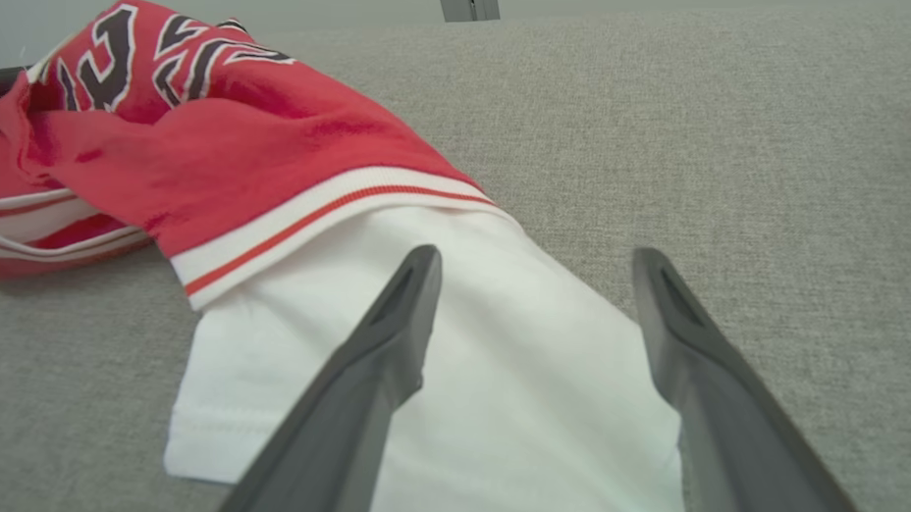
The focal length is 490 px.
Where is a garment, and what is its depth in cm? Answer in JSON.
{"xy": [172, 140], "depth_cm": 15.0}
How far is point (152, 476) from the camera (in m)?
0.125
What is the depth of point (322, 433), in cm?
6.6
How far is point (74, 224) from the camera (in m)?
0.164
